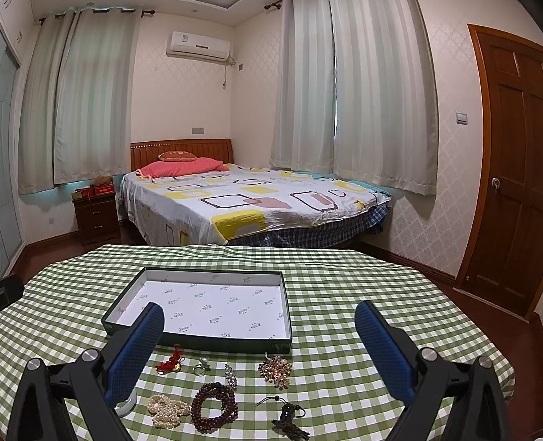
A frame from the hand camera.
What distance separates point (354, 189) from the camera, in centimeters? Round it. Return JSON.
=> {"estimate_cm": 162}
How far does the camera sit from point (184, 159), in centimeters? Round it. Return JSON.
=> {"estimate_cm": 230}
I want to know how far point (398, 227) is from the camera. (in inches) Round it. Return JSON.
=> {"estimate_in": 65}
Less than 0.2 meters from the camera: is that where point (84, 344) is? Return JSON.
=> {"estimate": false}
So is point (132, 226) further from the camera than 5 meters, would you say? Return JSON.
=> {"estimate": false}
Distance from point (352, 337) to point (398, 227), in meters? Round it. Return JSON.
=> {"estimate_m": 1.54}
